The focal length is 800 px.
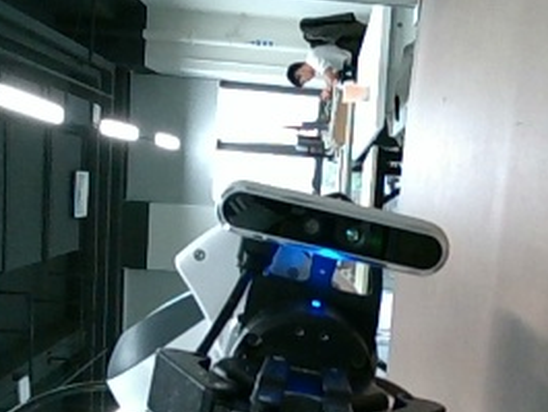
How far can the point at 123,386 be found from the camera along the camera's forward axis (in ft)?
1.577

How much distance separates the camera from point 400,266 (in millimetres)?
355

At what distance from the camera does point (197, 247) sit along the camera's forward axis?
0.425 m

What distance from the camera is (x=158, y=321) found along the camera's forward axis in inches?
18.23

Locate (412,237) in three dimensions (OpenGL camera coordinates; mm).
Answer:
(62, -14, -355)

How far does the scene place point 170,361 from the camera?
330 millimetres

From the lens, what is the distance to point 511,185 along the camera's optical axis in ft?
1.968

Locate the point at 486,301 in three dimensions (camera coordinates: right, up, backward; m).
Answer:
(0.177, -0.079, -0.646)

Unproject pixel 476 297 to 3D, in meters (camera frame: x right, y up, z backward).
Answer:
(0.181, -0.081, -0.696)

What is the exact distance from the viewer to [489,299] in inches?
25.11

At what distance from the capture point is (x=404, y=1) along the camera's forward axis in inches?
52.31

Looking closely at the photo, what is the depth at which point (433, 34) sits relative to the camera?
1.150 metres
